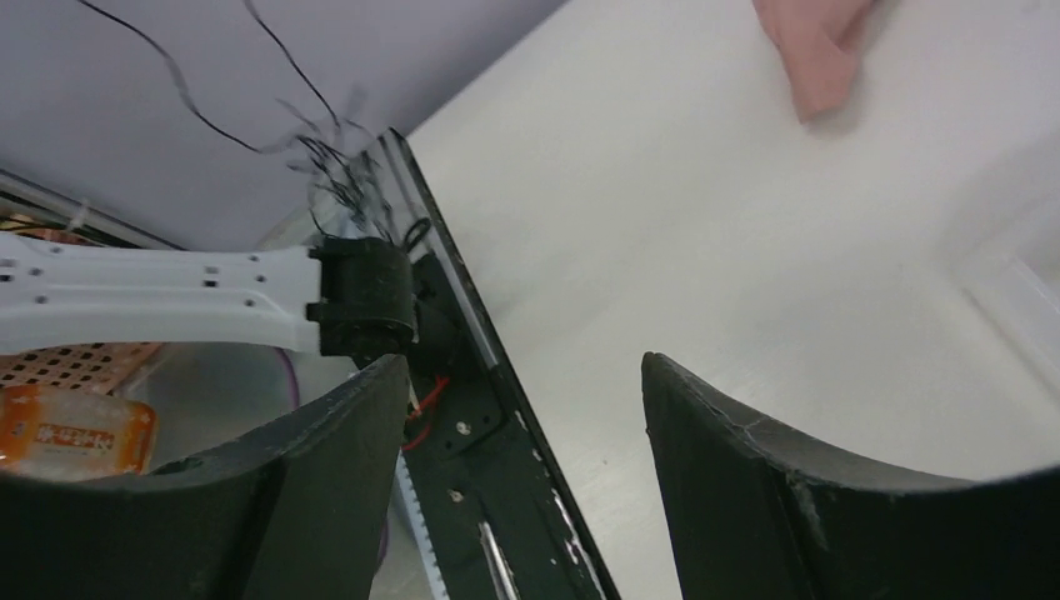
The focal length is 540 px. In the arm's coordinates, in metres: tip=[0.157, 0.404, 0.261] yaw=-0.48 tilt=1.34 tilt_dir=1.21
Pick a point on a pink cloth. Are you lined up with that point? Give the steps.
Pink cloth: at (815, 28)
Going straight down, the gripper lands at: (705, 467)
Offset right in the picture ~ 0.124 m
Offset up in the picture ~ 0.277 m
Picture right, in the arm's axes = (cos(yaw), sin(yaw)) = (cos(-0.48), sin(-0.48)) = (0.887, -0.462)
Picture up, in the arm's axes = (-sin(yaw), cos(yaw)) = (0.462, 0.887)
Move = offset right * picture right + offset up * picture up = 0.124 * (0.887, -0.462) + 0.277 * (0.462, 0.887) = (0.238, 0.188) m
New position = tip + move = (0.157, 0.404) + (0.238, 0.188) = (0.395, 0.592) m
Distance to move = sqrt(0.238**2 + 0.188**2) = 0.303 m
Lined up (within 0.02 m)? 0.303 >= 0.02, so no
